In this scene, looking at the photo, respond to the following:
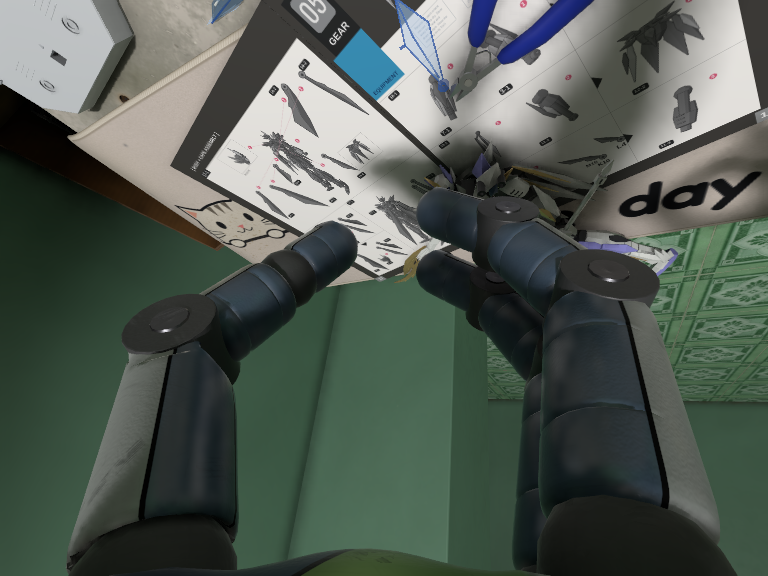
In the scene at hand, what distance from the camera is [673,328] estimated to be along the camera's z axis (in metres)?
1.15

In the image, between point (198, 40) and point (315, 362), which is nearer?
point (198, 40)

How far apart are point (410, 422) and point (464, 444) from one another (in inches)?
5.25

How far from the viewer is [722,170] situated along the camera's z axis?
277 mm

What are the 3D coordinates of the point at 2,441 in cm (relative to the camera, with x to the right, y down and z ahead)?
(-46.9, 18.9, 44.8)

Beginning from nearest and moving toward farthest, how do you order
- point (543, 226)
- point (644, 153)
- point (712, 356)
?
point (543, 226) < point (644, 153) < point (712, 356)

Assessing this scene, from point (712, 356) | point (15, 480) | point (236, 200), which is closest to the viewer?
point (236, 200)

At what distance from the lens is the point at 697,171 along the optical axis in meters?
0.28

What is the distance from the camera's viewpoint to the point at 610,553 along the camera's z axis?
3.5 cm

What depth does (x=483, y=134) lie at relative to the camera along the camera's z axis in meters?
0.27

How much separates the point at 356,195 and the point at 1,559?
60.2cm

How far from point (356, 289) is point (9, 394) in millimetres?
745

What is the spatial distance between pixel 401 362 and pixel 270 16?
30.16 inches

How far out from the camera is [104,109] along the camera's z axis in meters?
0.30

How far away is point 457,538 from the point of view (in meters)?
0.71

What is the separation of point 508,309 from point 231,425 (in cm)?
7.4

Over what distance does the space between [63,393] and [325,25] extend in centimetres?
58.6

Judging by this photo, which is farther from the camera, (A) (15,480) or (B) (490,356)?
(B) (490,356)

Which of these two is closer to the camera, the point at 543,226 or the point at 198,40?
the point at 543,226

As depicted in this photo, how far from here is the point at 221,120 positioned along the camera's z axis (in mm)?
287

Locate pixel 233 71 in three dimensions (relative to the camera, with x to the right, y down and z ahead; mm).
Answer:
(-103, -148, 249)

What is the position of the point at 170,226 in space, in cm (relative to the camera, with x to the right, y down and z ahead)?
(-35.2, -10.1, 60.0)

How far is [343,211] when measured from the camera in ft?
1.21
